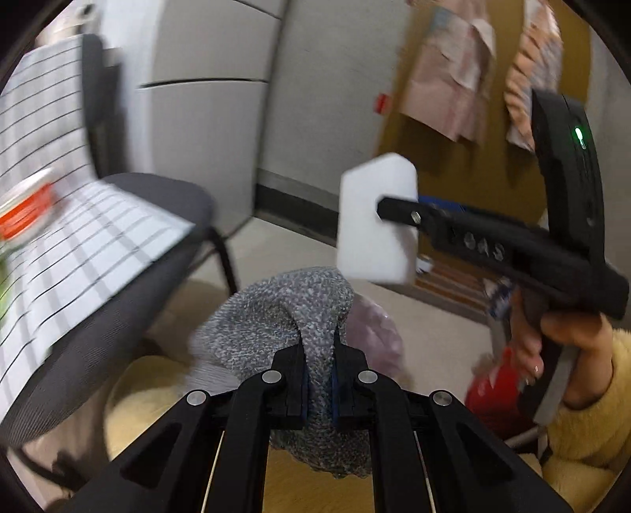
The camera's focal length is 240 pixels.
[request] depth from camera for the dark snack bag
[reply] No dark snack bag in view, so I can't say.
[request] Find the distance between the grey knitted cloth and the camera.
[reply] Roughly 10.9 centimeters.
[request] Estimate depth: pixel 263,237.
[reply] Roughly 98.2 centimeters.
[request] How much more distant than pixel 522,332 is pixel 514,185?
[reply] Roughly 51.0 centimeters.
